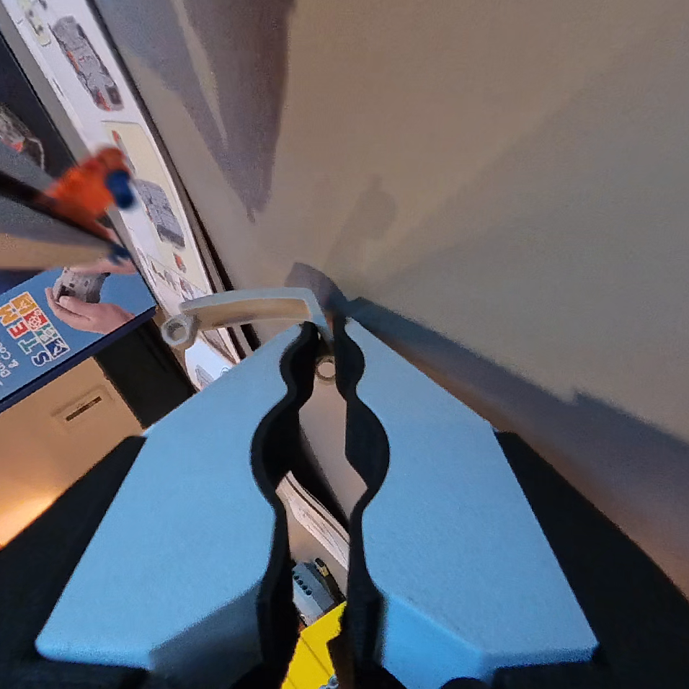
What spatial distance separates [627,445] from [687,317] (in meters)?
0.028

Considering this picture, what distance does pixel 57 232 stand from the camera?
4.77 inches

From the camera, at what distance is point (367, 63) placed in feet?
0.302

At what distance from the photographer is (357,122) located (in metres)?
0.103

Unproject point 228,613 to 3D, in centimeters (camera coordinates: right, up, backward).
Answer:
(-1.4, -3.2, -6.6)

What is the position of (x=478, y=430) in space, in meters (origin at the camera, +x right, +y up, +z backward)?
(0.022, -0.015, -0.096)

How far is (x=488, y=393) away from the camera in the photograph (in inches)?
4.59

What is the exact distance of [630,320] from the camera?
0.255 ft

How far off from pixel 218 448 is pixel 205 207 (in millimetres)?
128

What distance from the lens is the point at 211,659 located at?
0.216 feet

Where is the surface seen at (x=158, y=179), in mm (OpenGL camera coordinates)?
(-69, 60, -216)

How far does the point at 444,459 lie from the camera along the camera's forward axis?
0.090 metres

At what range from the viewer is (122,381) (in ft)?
1.799

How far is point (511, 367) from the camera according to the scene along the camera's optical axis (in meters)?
0.106
